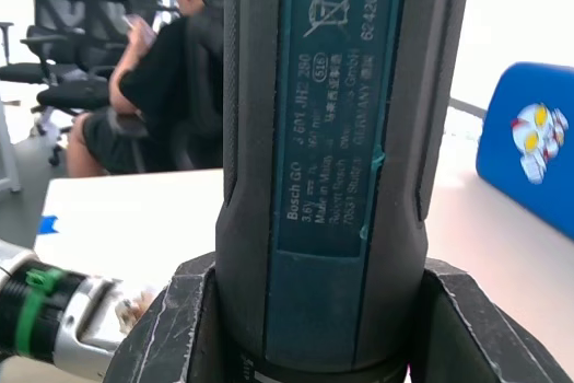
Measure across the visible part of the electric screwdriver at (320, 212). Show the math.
Real size: about 3.2 cm
Endpoints: (221, 210), (426, 216)
Size in the image = sqrt((426 - 221)^2 + (216 - 210)^2) = 205 px
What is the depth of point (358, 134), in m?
0.059
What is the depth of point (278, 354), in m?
0.071
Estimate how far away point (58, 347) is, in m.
0.241
